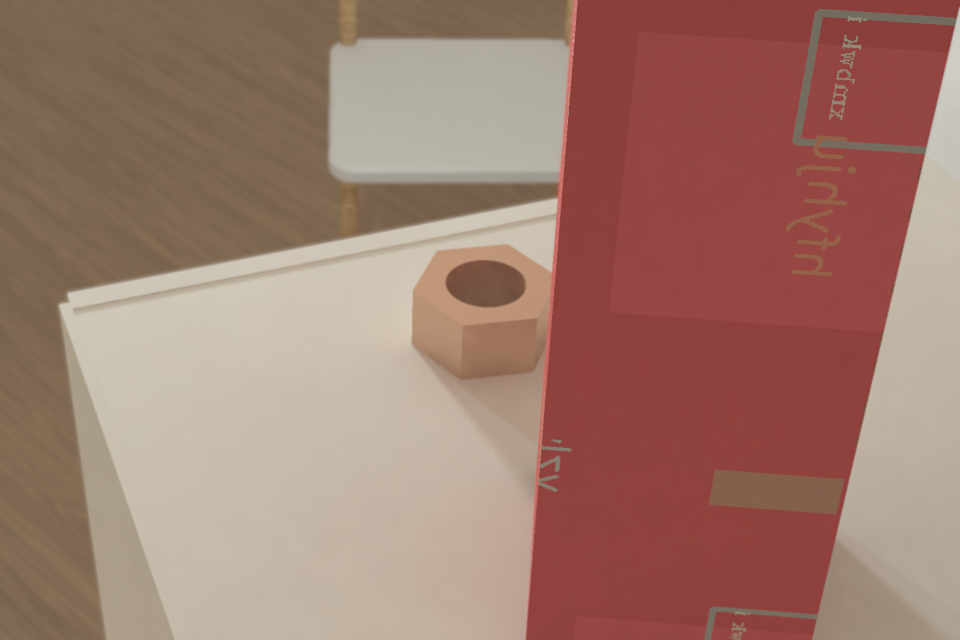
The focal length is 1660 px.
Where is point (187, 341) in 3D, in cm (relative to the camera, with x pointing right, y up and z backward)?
(-8.8, -0.6, -50.0)

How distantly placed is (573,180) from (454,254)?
184mm

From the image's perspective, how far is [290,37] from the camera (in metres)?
3.778

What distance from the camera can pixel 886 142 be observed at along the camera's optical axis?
1.031 ft

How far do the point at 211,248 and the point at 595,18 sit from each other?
2845mm

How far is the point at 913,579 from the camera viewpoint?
17.00 inches

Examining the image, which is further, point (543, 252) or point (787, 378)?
point (543, 252)

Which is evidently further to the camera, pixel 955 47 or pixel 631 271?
pixel 955 47

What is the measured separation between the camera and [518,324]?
0.482 metres

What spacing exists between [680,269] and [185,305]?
0.729ft

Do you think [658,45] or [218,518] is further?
[218,518]

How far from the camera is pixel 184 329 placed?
1.654ft

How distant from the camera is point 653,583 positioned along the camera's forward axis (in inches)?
15.30

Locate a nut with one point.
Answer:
[482,330]

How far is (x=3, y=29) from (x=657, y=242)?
3.656 meters

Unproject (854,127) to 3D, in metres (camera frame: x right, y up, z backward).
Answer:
(0.070, 0.036, -0.313)

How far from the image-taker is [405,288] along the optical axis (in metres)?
0.526

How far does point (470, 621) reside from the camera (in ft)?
1.359
